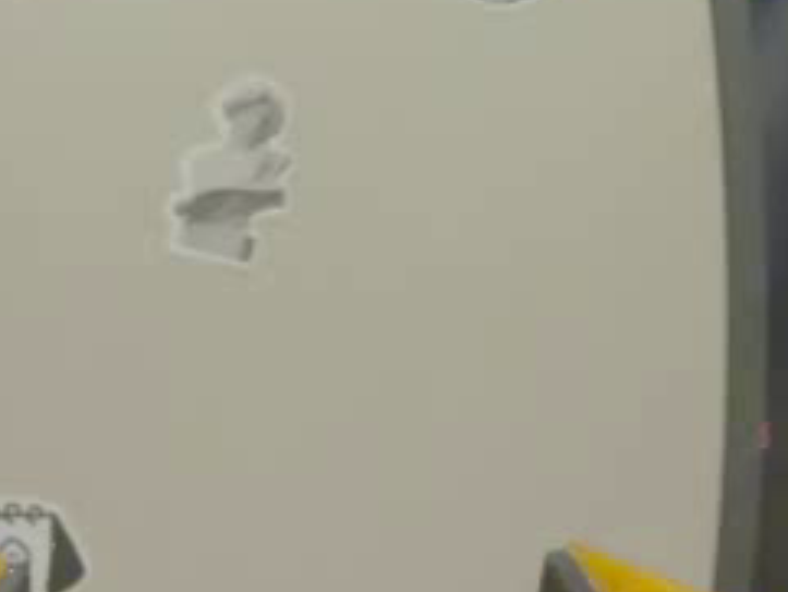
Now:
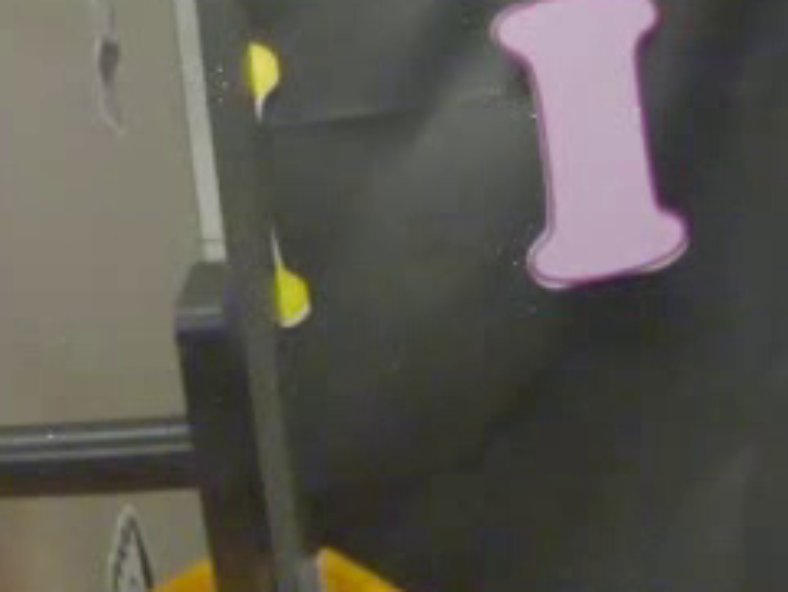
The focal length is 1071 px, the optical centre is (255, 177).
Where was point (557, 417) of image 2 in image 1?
out of view
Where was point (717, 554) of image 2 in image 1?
out of view
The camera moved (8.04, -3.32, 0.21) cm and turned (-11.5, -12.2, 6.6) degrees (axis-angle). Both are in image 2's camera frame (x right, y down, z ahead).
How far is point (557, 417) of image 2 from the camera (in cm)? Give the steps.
Match in image 1: out of view, so can't triangulate
Depth ~ 100.4 cm
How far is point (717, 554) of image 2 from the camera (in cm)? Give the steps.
Match in image 1: out of view, so can't triangulate
Depth ~ 101.6 cm
